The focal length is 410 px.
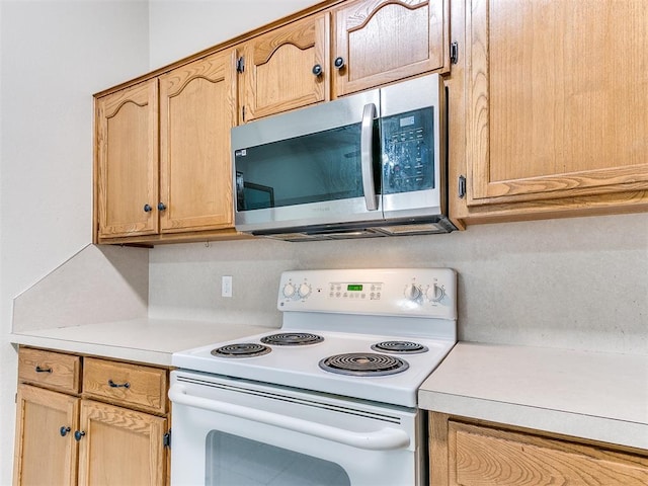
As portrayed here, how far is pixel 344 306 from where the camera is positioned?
1.56 meters

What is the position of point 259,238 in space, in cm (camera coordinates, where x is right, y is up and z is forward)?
(-29, 2, 186)

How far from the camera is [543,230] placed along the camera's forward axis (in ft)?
4.39

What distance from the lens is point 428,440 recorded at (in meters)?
0.92

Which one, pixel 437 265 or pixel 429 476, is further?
pixel 437 265

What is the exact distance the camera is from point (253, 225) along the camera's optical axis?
1.50 m

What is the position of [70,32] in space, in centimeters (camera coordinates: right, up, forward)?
(-120, 99, 194)

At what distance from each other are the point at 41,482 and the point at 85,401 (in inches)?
18.3

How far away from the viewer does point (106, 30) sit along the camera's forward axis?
210cm

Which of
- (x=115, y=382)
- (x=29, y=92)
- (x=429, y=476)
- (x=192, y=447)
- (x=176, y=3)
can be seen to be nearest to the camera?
(x=429, y=476)

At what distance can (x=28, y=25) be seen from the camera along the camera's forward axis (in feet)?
5.85

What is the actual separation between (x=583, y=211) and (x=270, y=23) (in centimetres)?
123

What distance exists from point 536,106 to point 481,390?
0.75 meters

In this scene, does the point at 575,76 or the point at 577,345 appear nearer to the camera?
the point at 575,76

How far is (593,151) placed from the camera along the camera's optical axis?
1022 millimetres

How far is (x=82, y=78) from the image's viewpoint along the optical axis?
6.52 feet

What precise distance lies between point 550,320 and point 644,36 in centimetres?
81

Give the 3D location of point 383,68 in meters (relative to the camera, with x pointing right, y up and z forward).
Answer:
(0.19, 0.56, 1.31)

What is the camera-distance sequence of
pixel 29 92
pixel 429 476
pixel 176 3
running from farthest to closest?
1. pixel 176 3
2. pixel 29 92
3. pixel 429 476

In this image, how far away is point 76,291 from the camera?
76.0 inches

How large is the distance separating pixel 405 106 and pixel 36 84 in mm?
1651

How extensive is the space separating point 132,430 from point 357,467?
0.86 meters

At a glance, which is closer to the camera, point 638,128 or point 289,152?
point 638,128
